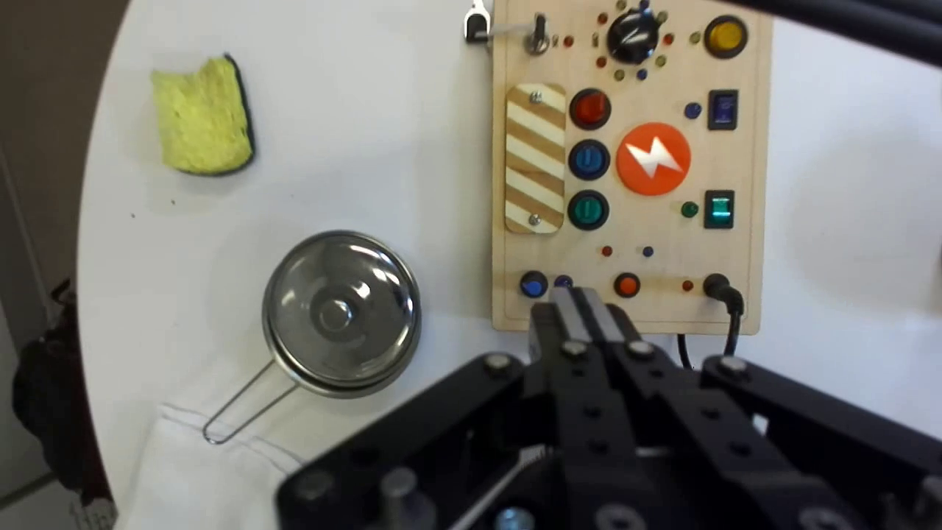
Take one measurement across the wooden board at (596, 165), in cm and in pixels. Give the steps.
Actual size ~ 14.9 cm
Endpoints: (491, 164), (765, 167)
Apparent size = sqrt((765 - 491)**2 + (167 - 164)**2) = 274 px
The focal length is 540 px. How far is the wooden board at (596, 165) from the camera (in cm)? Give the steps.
Distance from the camera = focal length * actual size / apparent size = 540 * 14.9 / 274 = 29.4 cm
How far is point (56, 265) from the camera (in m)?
1.274
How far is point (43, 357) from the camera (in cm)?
100.3
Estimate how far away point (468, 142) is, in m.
0.339
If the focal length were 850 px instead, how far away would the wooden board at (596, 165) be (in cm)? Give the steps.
Distance from the camera = focal length * actual size / apparent size = 850 * 14.9 / 274 = 46.2 cm
